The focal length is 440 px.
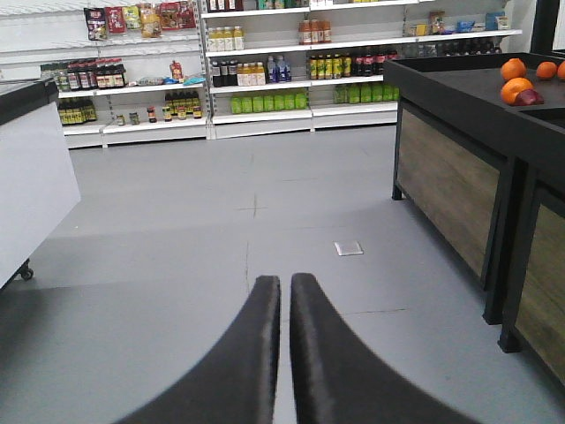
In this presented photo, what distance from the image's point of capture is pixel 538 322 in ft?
3.821

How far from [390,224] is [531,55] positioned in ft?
3.476

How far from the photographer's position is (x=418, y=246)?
1.978 metres

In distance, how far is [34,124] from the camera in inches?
60.64

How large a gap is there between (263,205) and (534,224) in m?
1.563

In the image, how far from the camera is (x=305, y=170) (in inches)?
118.60

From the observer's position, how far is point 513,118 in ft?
3.738

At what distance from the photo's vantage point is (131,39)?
3867 millimetres

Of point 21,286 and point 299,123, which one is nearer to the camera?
point 21,286

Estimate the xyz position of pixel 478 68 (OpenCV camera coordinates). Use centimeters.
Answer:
(100.6, -66.2, 223.9)

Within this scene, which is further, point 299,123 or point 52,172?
point 299,123

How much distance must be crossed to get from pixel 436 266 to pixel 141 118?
3.092m

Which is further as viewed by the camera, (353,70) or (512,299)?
(353,70)

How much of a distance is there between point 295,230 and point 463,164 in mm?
908

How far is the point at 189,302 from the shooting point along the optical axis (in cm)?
170.4

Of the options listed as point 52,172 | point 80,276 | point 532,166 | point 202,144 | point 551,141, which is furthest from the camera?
point 202,144

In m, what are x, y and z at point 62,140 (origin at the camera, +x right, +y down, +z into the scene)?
(-0.863, -0.231, 1.739)

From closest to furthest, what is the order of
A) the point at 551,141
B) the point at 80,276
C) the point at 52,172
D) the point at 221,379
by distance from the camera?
the point at 221,379 < the point at 551,141 < the point at 52,172 < the point at 80,276

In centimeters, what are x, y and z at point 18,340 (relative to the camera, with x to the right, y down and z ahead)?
(-93.3, 50.5, 156.6)

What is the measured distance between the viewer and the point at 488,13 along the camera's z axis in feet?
12.969

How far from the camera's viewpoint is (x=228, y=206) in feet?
8.315

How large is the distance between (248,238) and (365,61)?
236.8 cm

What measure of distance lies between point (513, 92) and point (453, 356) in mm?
857
